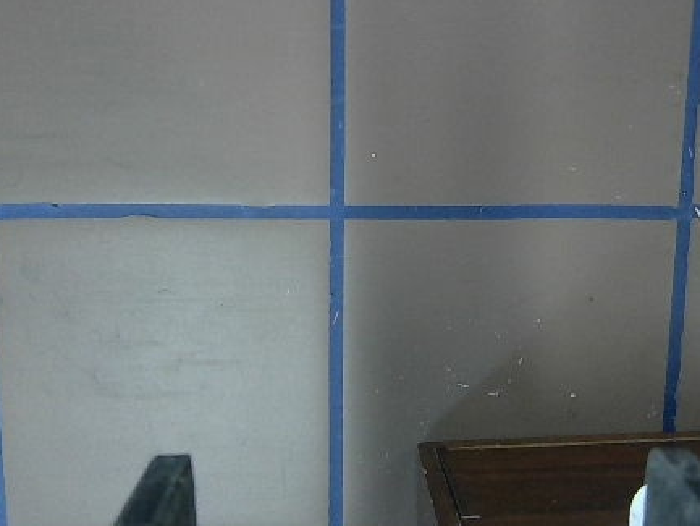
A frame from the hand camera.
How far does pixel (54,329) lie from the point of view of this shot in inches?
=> 20.5
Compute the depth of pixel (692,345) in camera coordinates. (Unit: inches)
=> 20.8
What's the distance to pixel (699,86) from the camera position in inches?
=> 20.0
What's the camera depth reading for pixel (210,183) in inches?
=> 20.1
